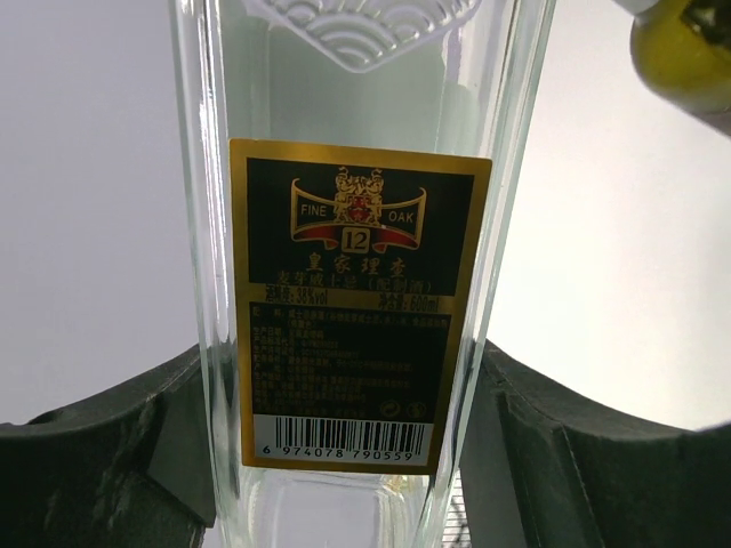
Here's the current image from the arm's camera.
What's the depth of the point at [561, 418] in this frame? Answer: 0.073 m
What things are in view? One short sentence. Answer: A clear glass bottle with a black and gold label, two black gripper fingers, and part of a shiny yellow-green object are in view against a pale background.
I'm trying to tell which is farther from the camera, the label @ [356, 303] or the point at [90, 119]. Answer: The point at [90, 119]
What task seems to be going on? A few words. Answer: Gripping a glass bottle
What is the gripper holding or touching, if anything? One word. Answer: Bottle
Which object lies further away from the lens, the point at [417, 250] or the point at [525, 263]? Answer: The point at [525, 263]
